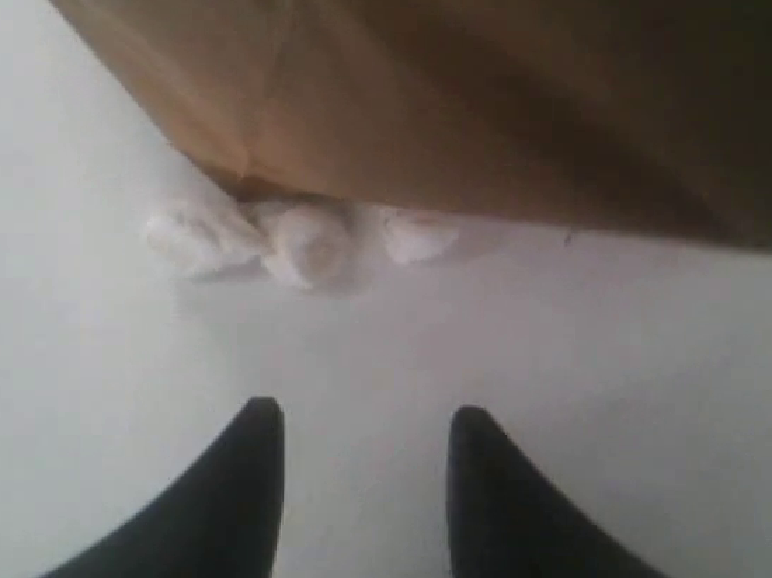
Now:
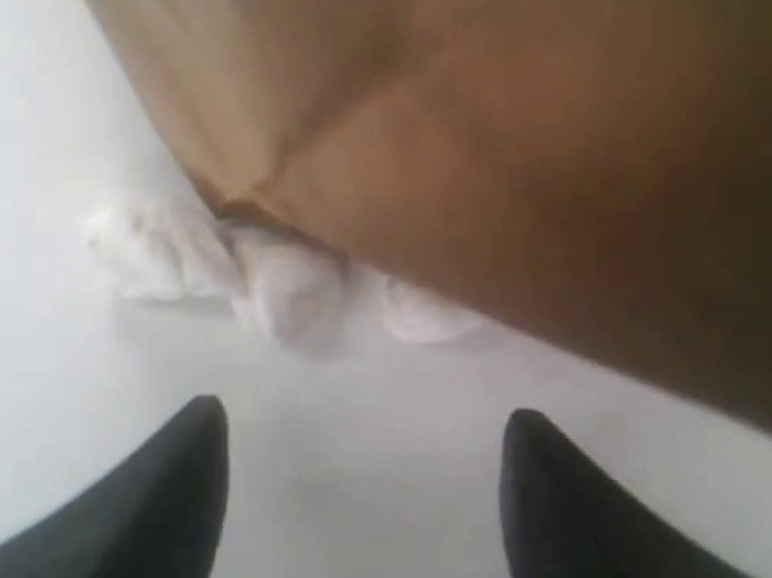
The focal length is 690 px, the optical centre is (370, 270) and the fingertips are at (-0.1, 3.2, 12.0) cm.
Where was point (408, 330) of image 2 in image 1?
[405, 254]
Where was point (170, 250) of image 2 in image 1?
[209, 233]
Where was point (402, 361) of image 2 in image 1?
[408, 282]
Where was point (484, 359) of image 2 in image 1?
[479, 264]
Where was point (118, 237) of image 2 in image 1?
[168, 233]
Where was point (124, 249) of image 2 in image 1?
[174, 240]
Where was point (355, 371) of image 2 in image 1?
[372, 296]
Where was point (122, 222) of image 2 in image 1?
[168, 220]
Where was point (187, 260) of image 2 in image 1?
[223, 237]
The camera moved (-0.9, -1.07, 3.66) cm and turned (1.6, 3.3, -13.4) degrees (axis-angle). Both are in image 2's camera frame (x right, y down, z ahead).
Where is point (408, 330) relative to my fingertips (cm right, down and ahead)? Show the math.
In image 1: (405, 254)
Lens distortion: small
Without the rotation = (405, 254) rotated by (-1.6, -3.3, 13.4) degrees = (366, 277)
Shift in y = 277 - 330 = -53 px
Pixels from centre = 277 - 270 = 7 px
Depth = (focal length * move down - pixels from centre * move ahead) / shift = (690 * (-1.07) - 7 * 3.66) / (-53) = (-738.3 - 25.62) / (-53) = -763.92 / (-53) = 14.4 cm
Right of the camera = (x - centre x) * depth / focal length = (408 - 370) * 14.4 / 690 = 0.8 cm
Down from the camera = (y - centre y) * depth / focal length = (330 - 270) * 14.4 / 690 = 1.3 cm
From the fingertips = (right, down, depth) - fingertips = (0.8, 1.3, 14.4) - (-0.1, 3.2, 12.0) = (0.9, -1.9, 2.4) cm
Would closing now pinch that exact spot? no
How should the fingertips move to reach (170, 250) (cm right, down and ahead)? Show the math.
In image 1: (209, 233)
Lens distortion: small
Without the rotation = (209, 233) rotated by (-1.6, -3.3, 13.4) degrees = (178, 210)
Shift in y = 210 - 250 = -40 px
Pixels from centre = 210 - 270 = -60 px
Depth = (focal length * move down - pixels from centre * move ahead) / shift = (690 * (-1.07) - (-60) * 3.66) / (-40) = (-738.3 - (-219.6)) / (-40) = -518.7 / (-40) = 13.0 cm
Right of the camera = (x - centre x) * depth / focal length = (170 - 370) * 13.0 / 690 = -3.8 cm
Down from the camera = (y - centre y) * depth / focal length = (250 - 270) * 13.0 / 690 = -0.4 cm
From the fingertips = (right, down, depth) - fingertips = (-3.8, -0.4, 13.0) - (-0.1, 3.2, 12.0) = (-3.7, -3.6, 1.0) cm
Would closing now pinch that exact spot? no
